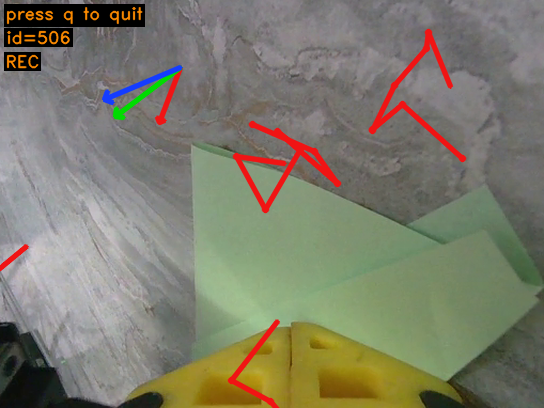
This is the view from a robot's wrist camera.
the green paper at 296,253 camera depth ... 9.0cm
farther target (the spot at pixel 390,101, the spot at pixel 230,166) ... the spot at pixel 230,166
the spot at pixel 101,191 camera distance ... 19.1cm
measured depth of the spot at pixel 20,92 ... 28.7cm
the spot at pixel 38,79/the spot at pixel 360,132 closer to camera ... the spot at pixel 360,132
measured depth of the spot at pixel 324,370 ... 7.1cm
